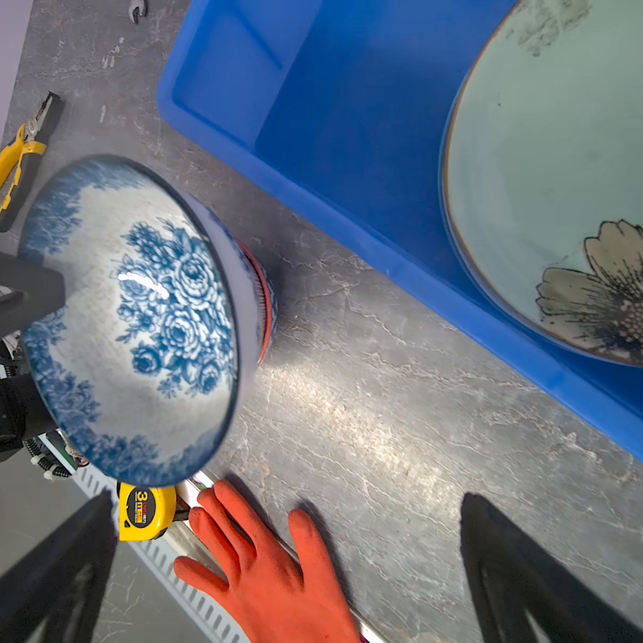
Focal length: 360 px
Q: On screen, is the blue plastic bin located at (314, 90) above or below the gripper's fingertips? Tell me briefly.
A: In the 2D image, the blue plastic bin located at (314, 90) is above the gripper's fingertips.
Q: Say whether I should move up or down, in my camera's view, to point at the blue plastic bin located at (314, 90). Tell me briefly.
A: Should be up.
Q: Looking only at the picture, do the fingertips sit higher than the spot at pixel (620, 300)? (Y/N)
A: N.
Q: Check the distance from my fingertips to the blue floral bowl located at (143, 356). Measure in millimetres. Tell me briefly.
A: About 118 mm straight-line.
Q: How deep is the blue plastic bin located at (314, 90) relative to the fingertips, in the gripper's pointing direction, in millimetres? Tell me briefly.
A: 254 mm or so.
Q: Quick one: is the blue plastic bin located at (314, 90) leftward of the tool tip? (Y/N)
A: N.
